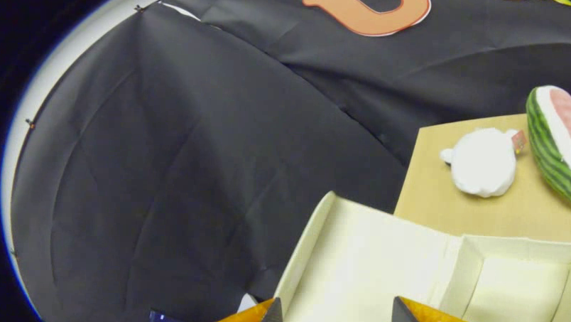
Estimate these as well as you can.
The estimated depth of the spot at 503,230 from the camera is 271mm.
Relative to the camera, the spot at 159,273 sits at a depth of 708mm.
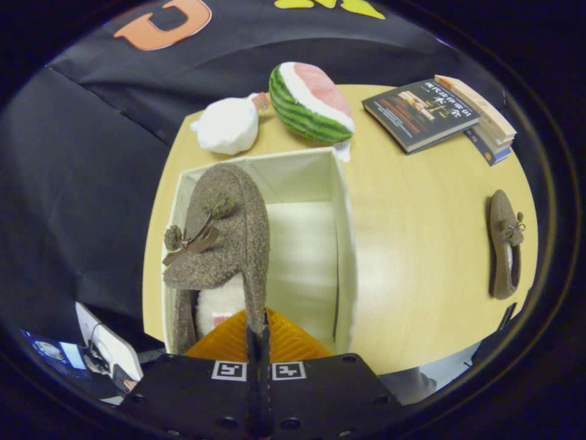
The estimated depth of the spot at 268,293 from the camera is 292mm.
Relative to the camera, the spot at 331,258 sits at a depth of 294mm.
